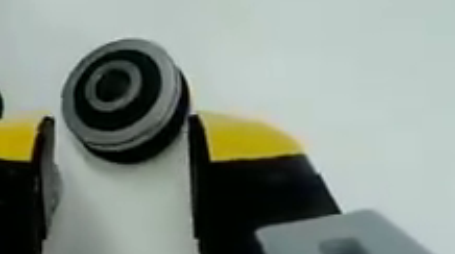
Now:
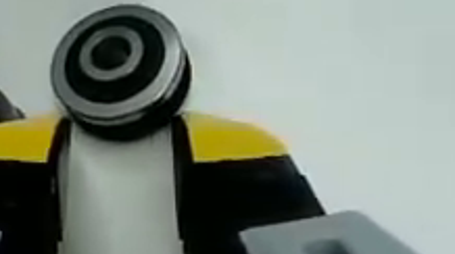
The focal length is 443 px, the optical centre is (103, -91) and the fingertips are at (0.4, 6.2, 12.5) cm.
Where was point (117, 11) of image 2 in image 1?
[117, 46]
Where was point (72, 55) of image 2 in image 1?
[78, 89]
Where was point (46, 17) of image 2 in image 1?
[53, 58]
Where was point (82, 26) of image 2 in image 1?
[86, 62]
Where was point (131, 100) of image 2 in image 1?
[135, 126]
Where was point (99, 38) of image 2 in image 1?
[101, 73]
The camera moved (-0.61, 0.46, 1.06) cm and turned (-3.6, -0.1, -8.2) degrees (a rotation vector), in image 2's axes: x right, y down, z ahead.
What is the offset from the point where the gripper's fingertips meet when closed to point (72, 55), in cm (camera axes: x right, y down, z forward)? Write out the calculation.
Same point in image 1: (78, 89)
Lens distortion: significant, but it mostly cancels in the depth
Without the rotation = (78, 89) rotated by (3.6, 0.1, 8.2) degrees = (56, 52)
Disparity in x = 56 - 72 = -16 px
Pixels from centre = 56 - 103 = -47 px
Depth = (focal length × move right - pixels from centre × move ahead) / disparity = (443 × (-0.61) - (-47) × 1.06) / (-16) = (-270.23 - (-49.82)) / (-16) = -220.41 / (-16) = 13.8 cm
Right of the camera ≈ -1.0 cm
Down from the camera ≈ 4.7 cm
From the fingertips = (right, down, depth) - fingertips = (-1.0, 4.7, 13.8) - (0.4, 6.2, 12.5) = (-1.4, -1.5, 1.3) cm
Is that point where the fingertips would close? maybe
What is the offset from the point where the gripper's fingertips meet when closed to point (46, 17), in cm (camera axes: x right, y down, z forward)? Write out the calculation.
Same point in image 1: (53, 58)
Lens distortion: too large to triangulate
Depth ≈ 17.2 cm
Right of the camera = (x - centre x) × depth / focal length = (46 - 103) × 17.2 / 443 = -2.2 cm
Down from the camera = (y - centre y) × depth / focal length = (17 - (-91)) × 17.2 / 443 = 4.2 cm
From the fingertips = (right, down, depth) - fingertips = (-2.2, 4.2, 17.2) - (0.4, 6.2, 12.5) = (-2.6, -2.0, 4.7) cm
Is that point where the fingertips would close? no
